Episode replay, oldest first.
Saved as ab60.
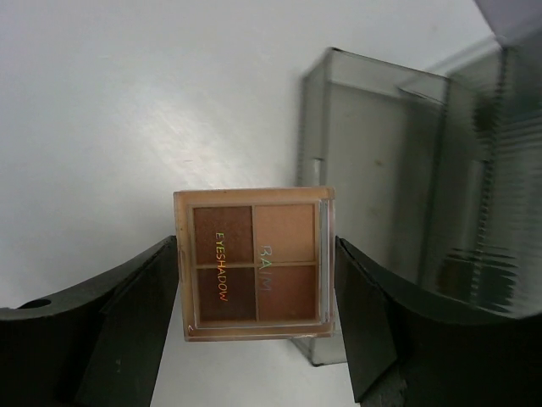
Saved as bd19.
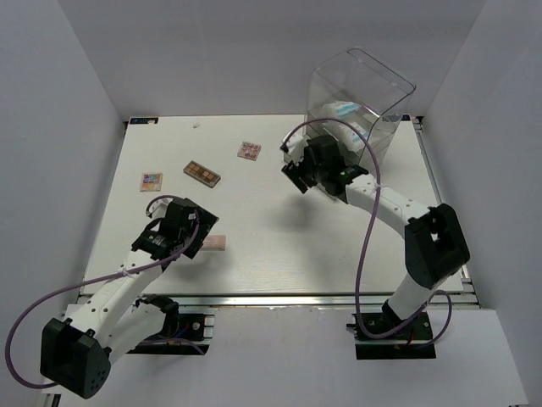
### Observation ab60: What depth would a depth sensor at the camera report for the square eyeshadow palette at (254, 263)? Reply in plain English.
The square eyeshadow palette at (254, 263) appears at a camera distance of 13.8 cm.

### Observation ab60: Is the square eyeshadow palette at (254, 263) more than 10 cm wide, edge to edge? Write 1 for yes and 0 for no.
0

